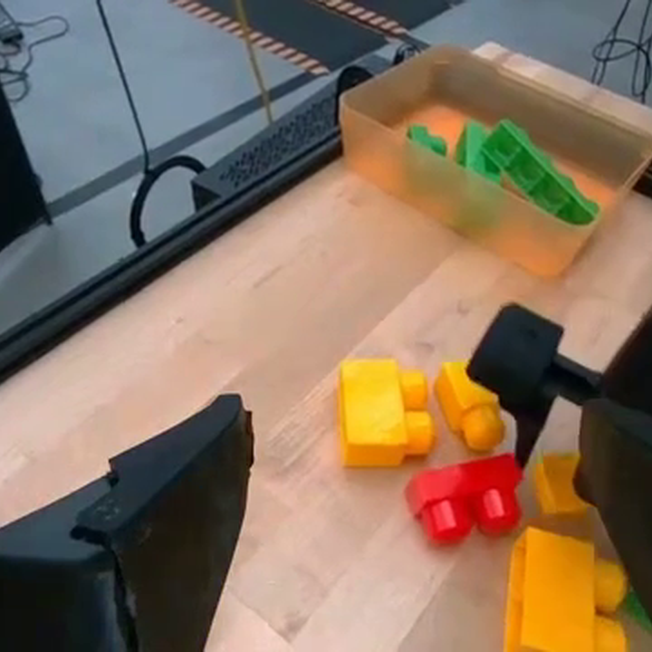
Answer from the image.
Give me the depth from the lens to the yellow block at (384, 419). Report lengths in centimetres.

36.5

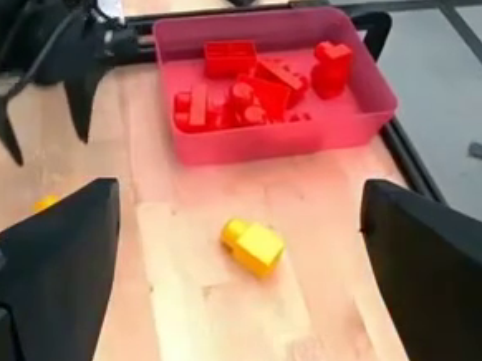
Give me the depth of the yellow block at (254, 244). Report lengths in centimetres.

50.6

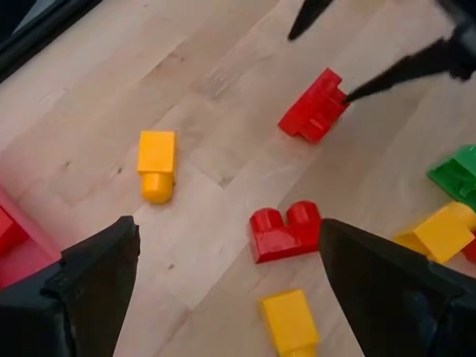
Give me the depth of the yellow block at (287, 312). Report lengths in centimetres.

23.6

